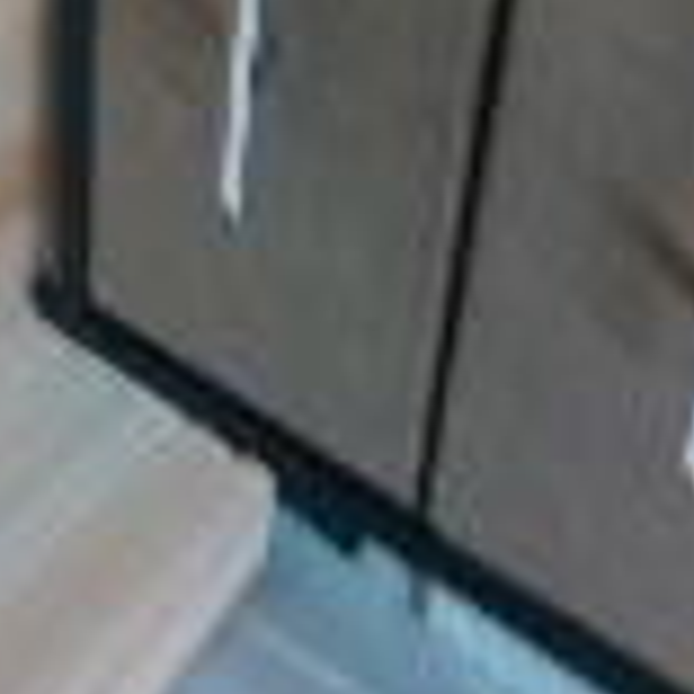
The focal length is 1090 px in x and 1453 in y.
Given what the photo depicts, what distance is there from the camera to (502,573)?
1.665 feet

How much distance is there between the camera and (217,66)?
503mm

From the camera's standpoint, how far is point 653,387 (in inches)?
17.51

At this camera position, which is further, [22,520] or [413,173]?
[22,520]

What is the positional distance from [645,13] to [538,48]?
0.040 meters

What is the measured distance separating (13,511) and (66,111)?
0.188 m

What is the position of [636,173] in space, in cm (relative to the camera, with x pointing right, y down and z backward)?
(10.8, -4.9, -42.1)

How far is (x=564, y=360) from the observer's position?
1.501 ft

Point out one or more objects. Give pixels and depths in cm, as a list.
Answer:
- top drawer (653, 155): 41.6 cm

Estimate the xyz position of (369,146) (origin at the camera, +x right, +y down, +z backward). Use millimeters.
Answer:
(10, -65, -474)

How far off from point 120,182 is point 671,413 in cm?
27.6

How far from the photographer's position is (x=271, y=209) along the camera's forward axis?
0.511 meters

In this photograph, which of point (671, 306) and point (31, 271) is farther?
point (31, 271)

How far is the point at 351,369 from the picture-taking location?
1.684 ft

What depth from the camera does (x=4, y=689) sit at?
65.7 centimetres

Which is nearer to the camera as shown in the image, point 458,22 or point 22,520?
point 458,22

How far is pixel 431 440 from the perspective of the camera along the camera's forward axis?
1.672ft

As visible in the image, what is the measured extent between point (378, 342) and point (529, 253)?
82 millimetres
